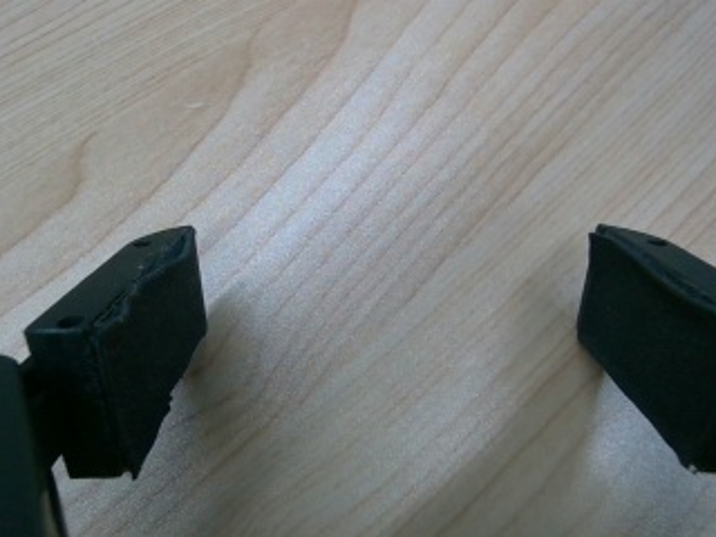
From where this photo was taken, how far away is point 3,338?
Looks like 4.0 inches.
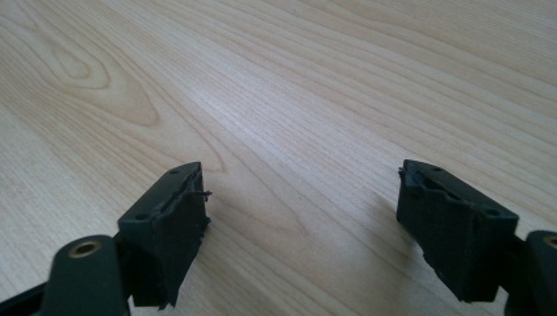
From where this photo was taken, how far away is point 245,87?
Looks like 5.3 inches.
